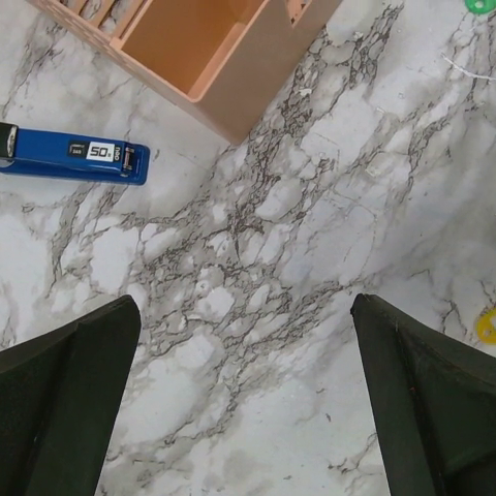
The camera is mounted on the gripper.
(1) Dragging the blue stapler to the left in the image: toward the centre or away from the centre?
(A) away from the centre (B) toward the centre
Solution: A
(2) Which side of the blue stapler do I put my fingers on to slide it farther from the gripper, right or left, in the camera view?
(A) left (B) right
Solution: B
